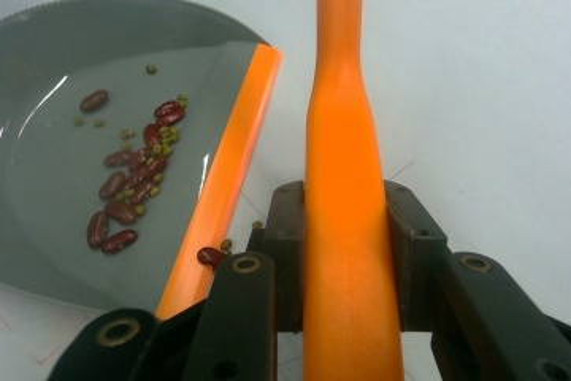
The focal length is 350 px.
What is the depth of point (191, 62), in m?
0.221
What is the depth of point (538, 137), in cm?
20.1
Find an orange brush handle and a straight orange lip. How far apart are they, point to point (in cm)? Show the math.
Orange brush handle: at (346, 197), depth: about 9.2 cm
Straight orange lip: at (226, 167), depth: about 17.9 cm
Offset across the image: about 5.5 cm
Depth offset = 17.9 - 9.2 = 8.7 cm
Total distance = sqrt(offset across the image^2 + depth offset^2) = sqrt(5.5^2 + 8.7^2) = 10.3 cm
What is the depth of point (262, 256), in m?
0.074
